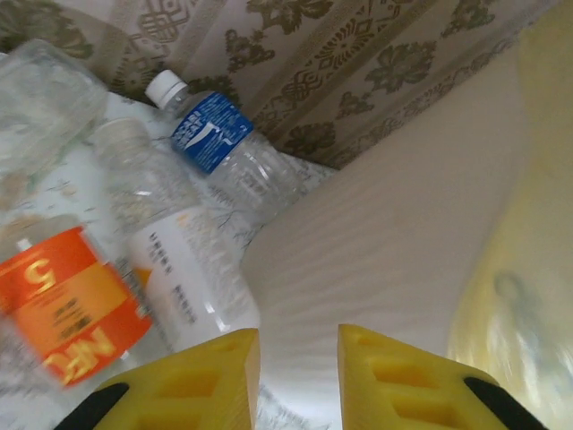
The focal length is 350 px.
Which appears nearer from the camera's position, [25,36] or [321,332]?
[321,332]

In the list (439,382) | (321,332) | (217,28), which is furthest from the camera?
(217,28)

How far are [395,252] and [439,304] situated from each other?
0.033 meters

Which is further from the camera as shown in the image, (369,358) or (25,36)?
(25,36)

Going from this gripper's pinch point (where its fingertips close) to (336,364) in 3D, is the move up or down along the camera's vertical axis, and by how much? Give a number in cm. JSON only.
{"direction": "down", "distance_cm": 5.9}

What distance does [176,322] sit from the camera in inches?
8.95

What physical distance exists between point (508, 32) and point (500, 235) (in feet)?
0.917

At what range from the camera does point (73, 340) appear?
0.604ft

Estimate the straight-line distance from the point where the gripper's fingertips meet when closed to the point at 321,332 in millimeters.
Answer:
137

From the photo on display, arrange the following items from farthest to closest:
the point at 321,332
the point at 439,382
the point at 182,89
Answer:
1. the point at 182,89
2. the point at 321,332
3. the point at 439,382

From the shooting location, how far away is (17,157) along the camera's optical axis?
204mm

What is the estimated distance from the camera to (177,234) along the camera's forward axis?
0.767ft

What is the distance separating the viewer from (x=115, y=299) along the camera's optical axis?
0.201 metres

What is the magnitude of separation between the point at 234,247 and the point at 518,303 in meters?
0.251

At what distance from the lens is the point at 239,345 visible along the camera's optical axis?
80mm

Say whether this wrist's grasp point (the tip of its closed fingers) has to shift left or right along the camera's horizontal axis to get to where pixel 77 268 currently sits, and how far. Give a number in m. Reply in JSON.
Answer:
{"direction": "left", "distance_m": 0.119}

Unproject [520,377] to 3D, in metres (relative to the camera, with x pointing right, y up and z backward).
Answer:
(0.087, -0.061, -0.130)

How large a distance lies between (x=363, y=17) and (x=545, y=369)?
0.905 ft

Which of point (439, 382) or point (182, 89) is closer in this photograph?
point (439, 382)

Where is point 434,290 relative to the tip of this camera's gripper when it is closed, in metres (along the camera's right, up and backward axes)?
(0.063, 0.001, -0.062)

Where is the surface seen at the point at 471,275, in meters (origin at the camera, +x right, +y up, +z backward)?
(0.075, -0.025, -0.143)

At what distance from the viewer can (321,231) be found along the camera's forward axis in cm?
23.5

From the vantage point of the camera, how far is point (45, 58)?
0.750ft

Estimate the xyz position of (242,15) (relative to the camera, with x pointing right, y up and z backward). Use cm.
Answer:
(-3.7, 15.8, -27.4)

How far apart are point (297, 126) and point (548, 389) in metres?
0.347

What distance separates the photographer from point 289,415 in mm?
310

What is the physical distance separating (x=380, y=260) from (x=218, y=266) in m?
0.114
